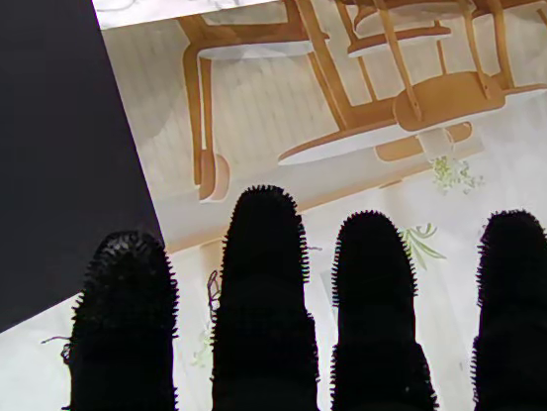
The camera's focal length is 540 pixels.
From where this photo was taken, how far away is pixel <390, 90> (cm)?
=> Estimated at 62.4 centimetres.
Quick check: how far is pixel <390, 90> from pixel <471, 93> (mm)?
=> My estimate is 122 millimetres.
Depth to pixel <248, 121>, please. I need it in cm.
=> Close to 56.8 centimetres.
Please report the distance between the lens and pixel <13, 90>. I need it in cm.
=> Approximately 18.2 centimetres.
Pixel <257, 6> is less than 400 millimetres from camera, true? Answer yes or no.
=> no
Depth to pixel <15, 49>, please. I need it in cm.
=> Approximately 18.8 centimetres.
